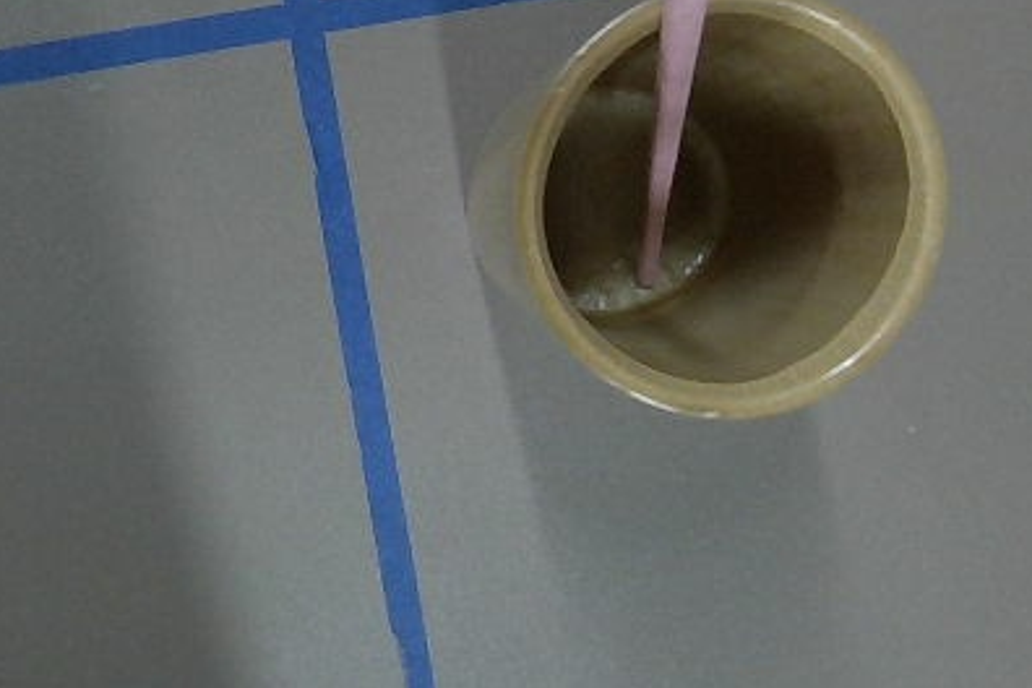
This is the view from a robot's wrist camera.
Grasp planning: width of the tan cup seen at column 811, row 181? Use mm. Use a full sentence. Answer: In reality, the tan cup seen at column 811, row 181 is 79 mm wide.
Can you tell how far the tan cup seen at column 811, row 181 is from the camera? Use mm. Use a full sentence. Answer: The estimated depth of the tan cup seen at column 811, row 181 from the camera is 283 mm.
